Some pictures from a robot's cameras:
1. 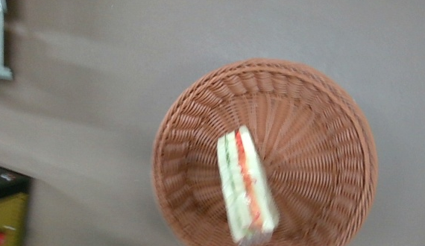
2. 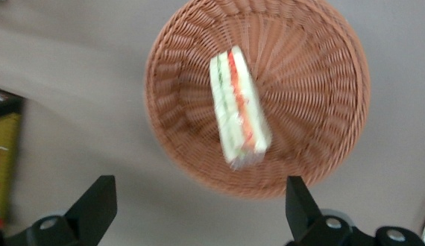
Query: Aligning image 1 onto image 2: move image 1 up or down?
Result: Up
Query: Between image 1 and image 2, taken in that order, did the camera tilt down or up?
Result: Down
